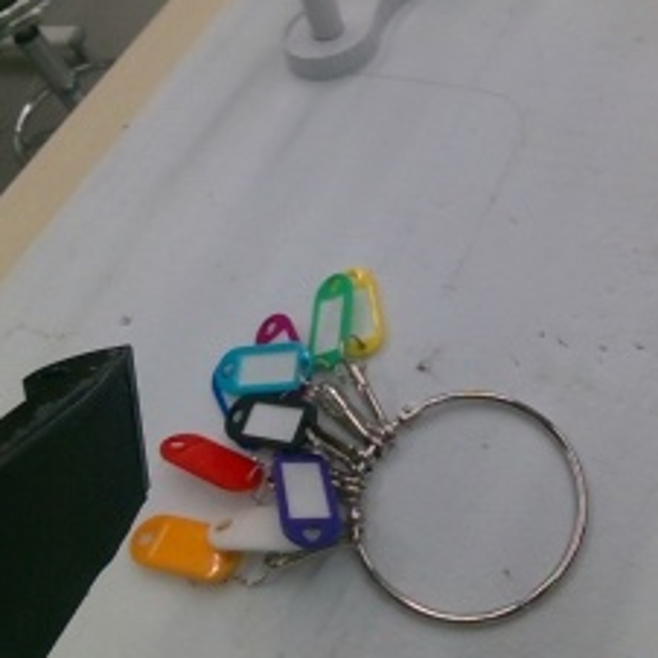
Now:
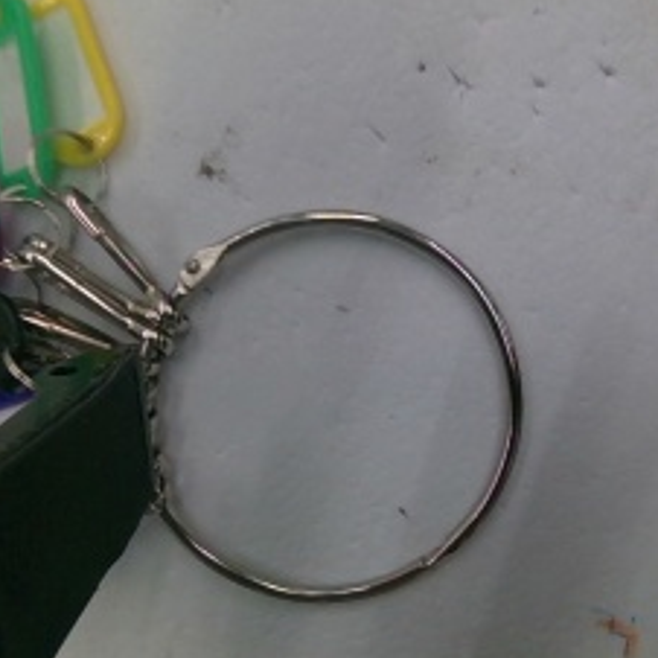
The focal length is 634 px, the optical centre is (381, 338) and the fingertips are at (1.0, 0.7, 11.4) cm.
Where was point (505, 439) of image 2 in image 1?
[575, 532]
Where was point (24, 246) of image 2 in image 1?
[321, 385]
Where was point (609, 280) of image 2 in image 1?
[640, 449]
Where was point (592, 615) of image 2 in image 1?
out of view
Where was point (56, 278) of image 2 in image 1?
[333, 404]
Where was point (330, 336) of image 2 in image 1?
[475, 461]
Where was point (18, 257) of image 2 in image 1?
[319, 388]
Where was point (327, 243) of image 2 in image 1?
[481, 411]
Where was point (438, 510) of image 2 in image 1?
[528, 574]
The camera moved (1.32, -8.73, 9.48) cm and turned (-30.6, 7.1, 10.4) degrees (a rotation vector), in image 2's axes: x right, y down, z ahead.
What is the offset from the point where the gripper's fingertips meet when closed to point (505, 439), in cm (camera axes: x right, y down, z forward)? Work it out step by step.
In image 1: (575, 532)
Lens distortion: small
Corrected for the turn = (575, 532) rotated by (30.6, -7.1, -10.4) degrees = (490, 155)
Parallax in y = 155 - 439 = -284 px
Pixels from centre = 155 - 338 = -183 px
Depth = (focal length * move down - pixels from centre * move ahead) / parallax = (634 * (-8.73) - (-183) * 9.48) / (-284) = (-5534.82 - (-1734.84)) / (-284) = -3799.98 / (-284) = 13.4 cm
Right of the camera = (x - centre x) * depth / focal length = (505 - 381) * 13.4 / 634 = 2.6 cm
Down from the camera = (y - centre y) * depth / focal length = (439 - 338) * 13.4 / 634 = 2.1 cm
From the fingertips = (right, down, depth) - fingertips = (2.6, 2.1, 13.4) - (1.0, 0.7, 11.4) = (1.6, 1.4, 2.0) cm
Is that point where the fingertips would close? no
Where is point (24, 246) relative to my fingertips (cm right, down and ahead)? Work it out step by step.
In image 1: (321, 385)
Lens distortion: small
Corrected for the turn = (321, 385) rotated by (30.6, -7.1, -10.4) degrees = (205, 43)
Parallax in y = 43 - 246 = -203 px
Pixels from centre = 43 - 338 = -295 px
Depth = (focal length * move down - pixels from centre * move ahead) / parallax = (634 * (-8.73) - (-295) * 9.48) / (-203) = (-5534.82 - (-2796.6)) / (-203) = -2738.22 / (-203) = 13.5 cm
Right of the camera = (x - centre x) * depth / focal length = (24 - 381) * 13.5 / 634 = -7.6 cm
Down from the camera = (y - centre y) * depth / focal length = (246 - 338) * 13.5 / 634 = -2.0 cm
From the fingertips = (right, down, depth) - fingertips = (-7.6, -2.0, 13.5) - (1.0, 0.7, 11.4) = (-8.6, -2.7, 2.1) cm
Is that point where the fingertips would close? no
